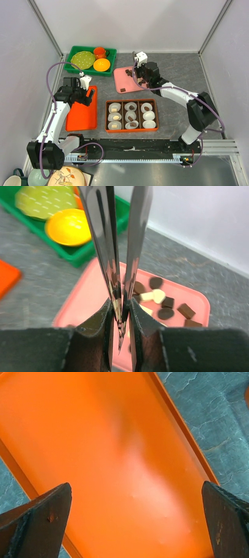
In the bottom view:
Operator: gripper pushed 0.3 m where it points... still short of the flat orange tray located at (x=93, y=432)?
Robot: No
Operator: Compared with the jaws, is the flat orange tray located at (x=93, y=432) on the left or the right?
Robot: Left
